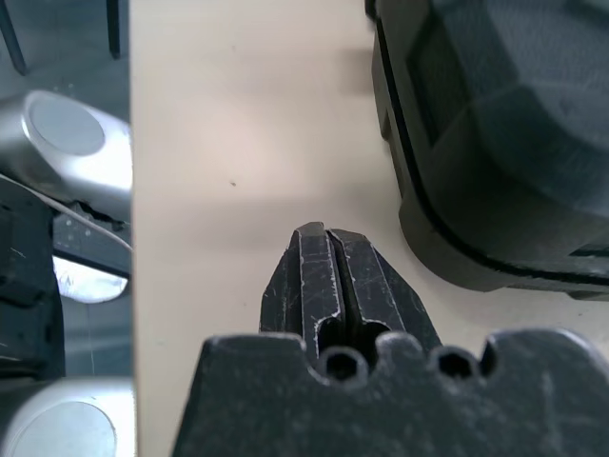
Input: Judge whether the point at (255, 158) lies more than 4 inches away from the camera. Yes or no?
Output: yes
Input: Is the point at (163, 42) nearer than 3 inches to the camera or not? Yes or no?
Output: no
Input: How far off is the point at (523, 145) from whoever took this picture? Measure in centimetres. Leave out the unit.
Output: 8.4
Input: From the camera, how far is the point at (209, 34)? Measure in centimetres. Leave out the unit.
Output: 18.5
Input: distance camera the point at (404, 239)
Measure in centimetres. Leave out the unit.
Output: 13.7
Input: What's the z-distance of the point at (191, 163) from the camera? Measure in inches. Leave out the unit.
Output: 5.8
